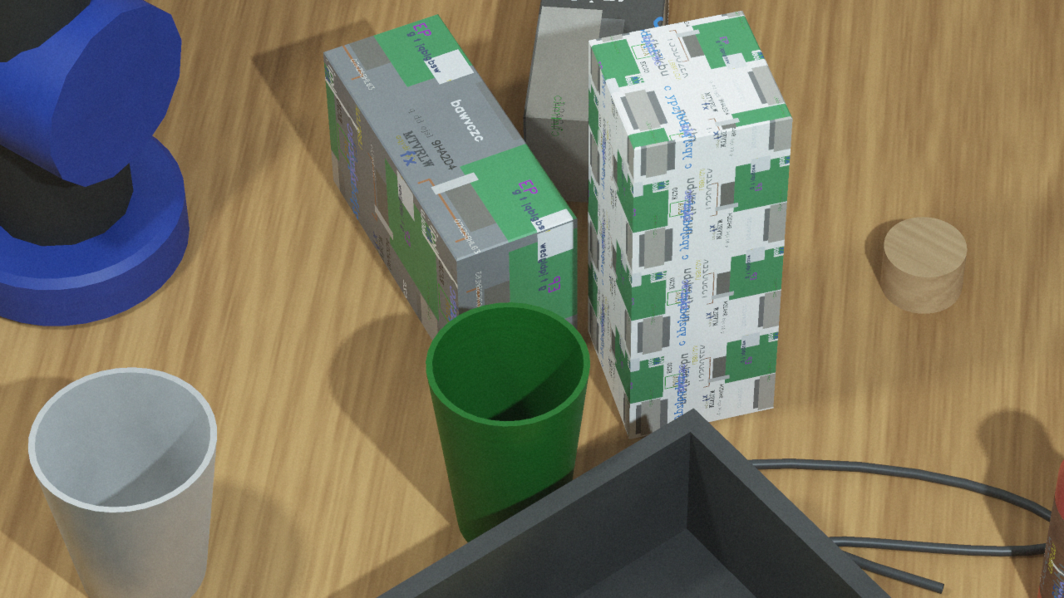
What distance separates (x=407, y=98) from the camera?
163.3 centimetres

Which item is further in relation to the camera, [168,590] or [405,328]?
[405,328]

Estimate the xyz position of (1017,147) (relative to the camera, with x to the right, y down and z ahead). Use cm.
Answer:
(25.8, -8.0, 173.7)

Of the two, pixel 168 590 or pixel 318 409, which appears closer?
pixel 168 590

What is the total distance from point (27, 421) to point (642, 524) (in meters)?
0.32

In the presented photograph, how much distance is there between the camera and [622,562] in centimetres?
154.5

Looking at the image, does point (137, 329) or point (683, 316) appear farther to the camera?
point (137, 329)

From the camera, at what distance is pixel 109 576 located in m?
1.51

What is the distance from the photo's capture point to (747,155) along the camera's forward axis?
4.849 feet

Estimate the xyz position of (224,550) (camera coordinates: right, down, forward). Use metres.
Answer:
(-0.146, 0.120, 1.562)

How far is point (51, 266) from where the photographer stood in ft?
5.38

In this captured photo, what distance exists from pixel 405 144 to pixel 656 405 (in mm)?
178

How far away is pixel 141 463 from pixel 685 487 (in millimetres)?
257

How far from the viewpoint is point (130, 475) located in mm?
1552

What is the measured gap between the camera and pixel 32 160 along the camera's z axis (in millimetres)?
1577

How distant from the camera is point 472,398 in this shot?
1.54 m

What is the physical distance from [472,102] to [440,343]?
174 mm
